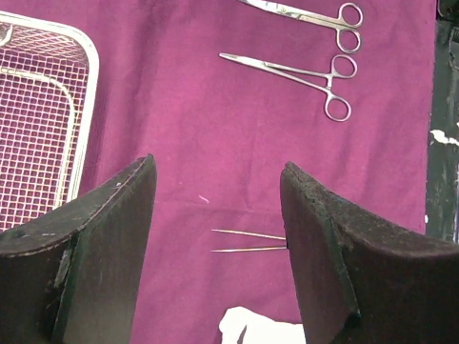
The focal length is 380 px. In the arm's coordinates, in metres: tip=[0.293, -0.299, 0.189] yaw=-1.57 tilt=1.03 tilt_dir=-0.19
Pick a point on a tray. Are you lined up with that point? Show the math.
Tray: at (9, 131)
Where the gripper would land, going straight down: (159, 172)
Error right in the image ≈ -0.116 m
Error up in the image ≈ 0.031 m
Image right, in the arm's axes = (cos(yaw), sin(yaw)) = (cos(-1.57), sin(-1.57)) = (0.001, -1.000)
Image up, in the arm's axes = (-sin(yaw), cos(yaw)) = (1.000, 0.001)
Move = error right × image right + error up × image up = -0.116 × (0.001, -1.000) + 0.031 × (1.000, 0.001) = (0.031, 0.116) m
Target = tip + move = (0.293, -0.299) + (0.031, 0.116) = (0.324, -0.183) m
Distance to move = √(0.031² + 0.116²) = 0.120 m
Lined up (within 0.02 m)? 0.120 ≥ 0.02, so no
